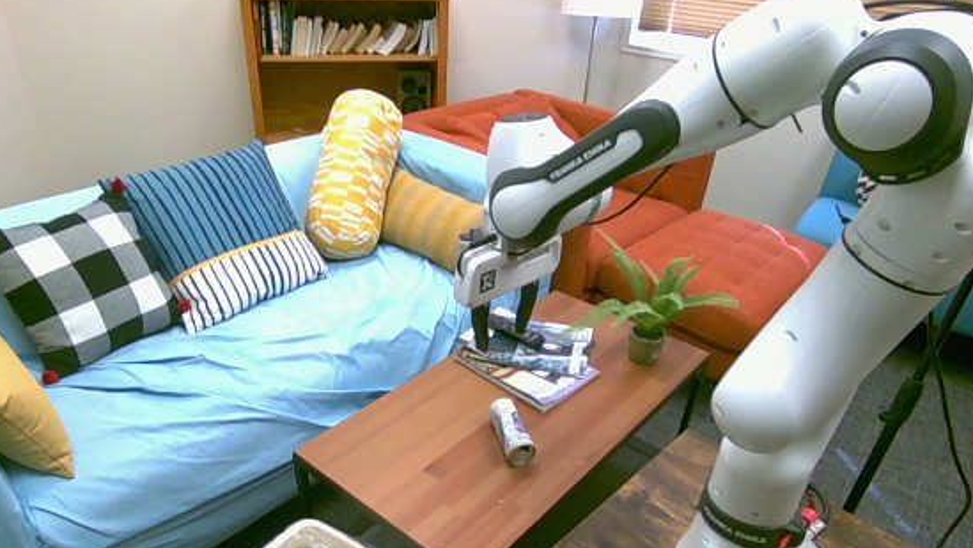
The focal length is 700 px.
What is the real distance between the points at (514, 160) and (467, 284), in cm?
17.7
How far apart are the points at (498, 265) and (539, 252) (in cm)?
8.8
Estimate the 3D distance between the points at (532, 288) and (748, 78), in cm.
48.0
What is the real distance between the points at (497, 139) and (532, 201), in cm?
14.8
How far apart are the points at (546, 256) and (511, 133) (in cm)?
22.6
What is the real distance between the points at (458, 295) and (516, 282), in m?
0.103
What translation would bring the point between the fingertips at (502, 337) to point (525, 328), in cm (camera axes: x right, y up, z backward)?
3.8, 1.5, -1.1
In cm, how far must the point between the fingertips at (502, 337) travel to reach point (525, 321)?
4.5
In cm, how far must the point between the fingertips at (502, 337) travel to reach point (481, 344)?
4.9
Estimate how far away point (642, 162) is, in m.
0.728
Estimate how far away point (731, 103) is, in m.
0.680
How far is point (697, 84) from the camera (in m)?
0.691
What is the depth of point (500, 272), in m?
1.011
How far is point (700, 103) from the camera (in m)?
0.693
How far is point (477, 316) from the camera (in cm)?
105.3
